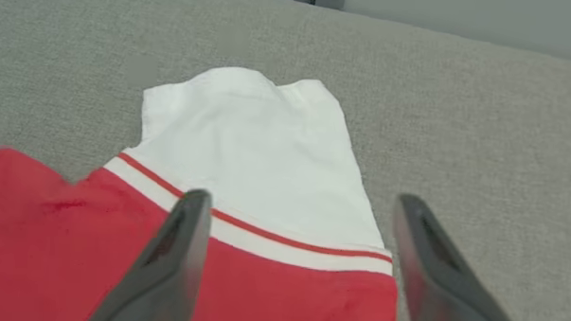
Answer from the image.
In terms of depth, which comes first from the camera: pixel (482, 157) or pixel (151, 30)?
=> Pixel (482, 157)
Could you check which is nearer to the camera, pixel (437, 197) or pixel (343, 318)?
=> Pixel (343, 318)
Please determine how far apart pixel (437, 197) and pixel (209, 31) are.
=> 0.189 m
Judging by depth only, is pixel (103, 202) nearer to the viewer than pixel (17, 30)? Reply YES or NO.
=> YES
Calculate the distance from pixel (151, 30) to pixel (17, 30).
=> 0.087 m
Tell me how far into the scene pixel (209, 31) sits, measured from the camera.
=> 0.324 m
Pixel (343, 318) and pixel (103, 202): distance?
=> 0.136 m
